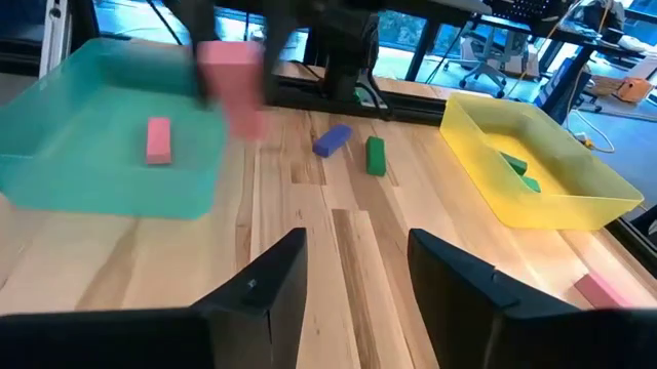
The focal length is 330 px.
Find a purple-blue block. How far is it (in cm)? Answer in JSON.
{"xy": [334, 138], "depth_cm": 47.5}
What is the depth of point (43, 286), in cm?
25.0
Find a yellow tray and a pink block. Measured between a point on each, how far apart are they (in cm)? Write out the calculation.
Yellow tray: at (582, 208), depth ≈ 41.6 cm
Pink block: at (229, 59), depth ≈ 15.4 cm
Offset across the image ≈ 37.0 cm
Depth offset = 41.6 − 15.4 = 26.2 cm
Total distance = √(offset across the image² + depth offset²) = √(37.0² + 26.2²) = 45.3 cm
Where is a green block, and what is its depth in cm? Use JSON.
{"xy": [375, 145], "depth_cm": 47.9}
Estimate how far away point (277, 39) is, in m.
0.171
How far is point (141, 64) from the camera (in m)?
0.452
